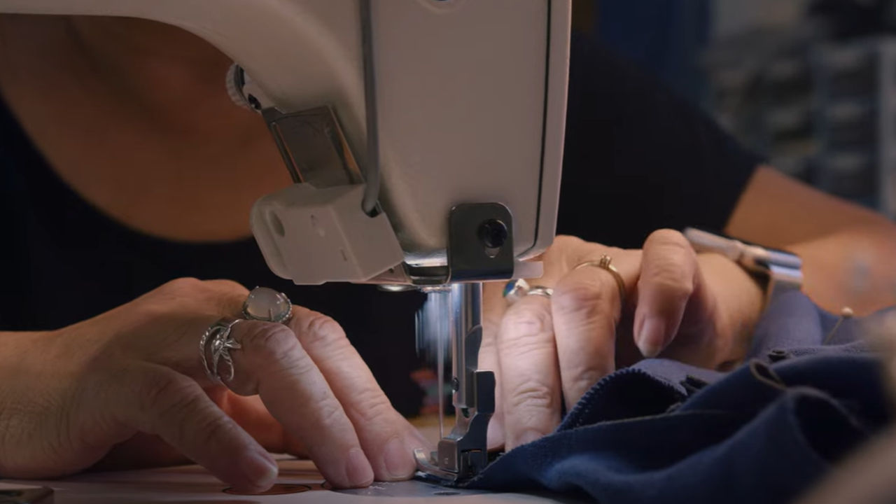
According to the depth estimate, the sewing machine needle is 0.464 m from the camera.
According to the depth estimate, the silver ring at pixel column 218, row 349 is 0.464 m from the camera.
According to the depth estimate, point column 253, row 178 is 0.625 m from the camera.
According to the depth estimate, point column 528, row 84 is 0.419 m from the camera.
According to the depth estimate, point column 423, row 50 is 0.408 m from the camera.
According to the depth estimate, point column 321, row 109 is 0.414 m from the camera.
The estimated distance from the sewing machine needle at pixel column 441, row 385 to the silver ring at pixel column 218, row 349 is 0.069 m.
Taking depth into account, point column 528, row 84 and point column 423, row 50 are 0.032 m apart.
